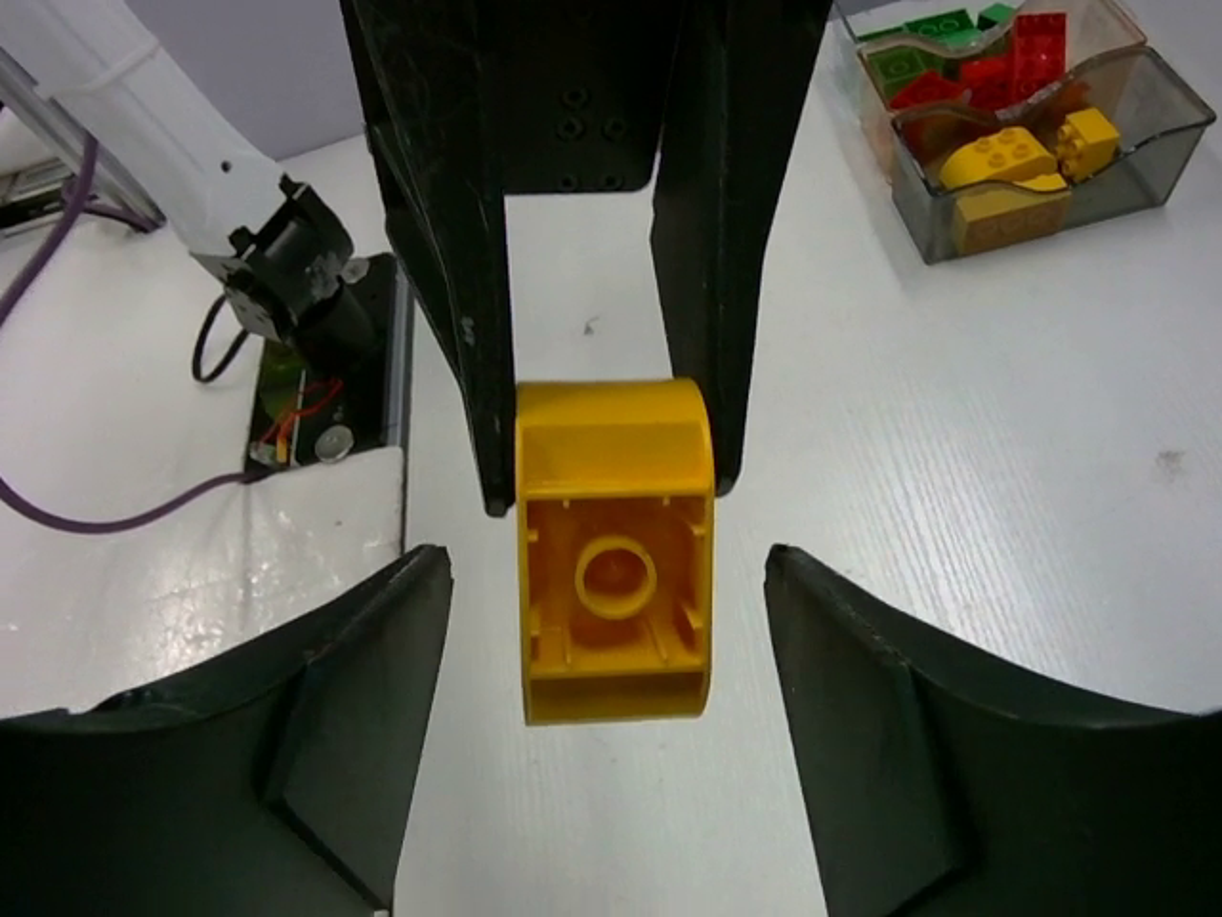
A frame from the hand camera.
- the yellow lego at <613, 453> how wide
- 1.2 inches
- how long is the yellow lego at <613, 453>
- 2.2 inches
- The red lego at <930, 86> — depth?
- 20.4 inches
